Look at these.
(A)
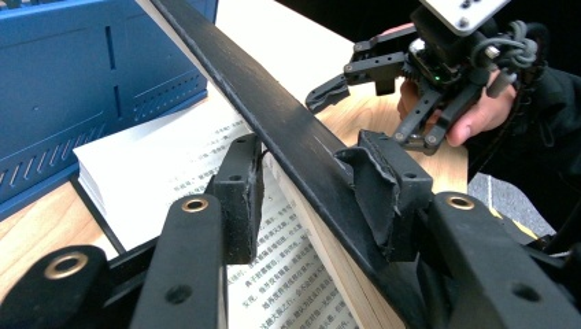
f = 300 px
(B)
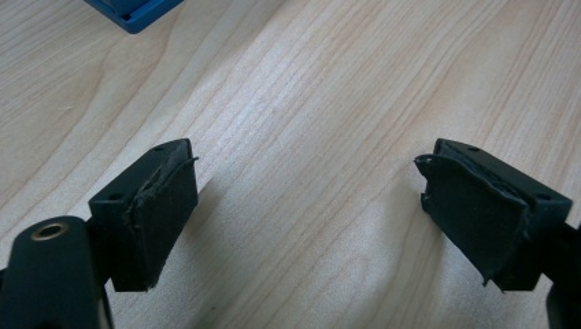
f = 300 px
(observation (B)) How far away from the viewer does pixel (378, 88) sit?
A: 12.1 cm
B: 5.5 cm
A: 12.1 cm
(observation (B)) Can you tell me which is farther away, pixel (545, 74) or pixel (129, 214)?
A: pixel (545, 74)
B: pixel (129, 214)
A: pixel (545, 74)
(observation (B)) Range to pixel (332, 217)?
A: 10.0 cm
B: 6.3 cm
A: 10.0 cm
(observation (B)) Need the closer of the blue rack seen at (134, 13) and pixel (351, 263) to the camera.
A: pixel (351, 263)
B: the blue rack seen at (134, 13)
A: pixel (351, 263)
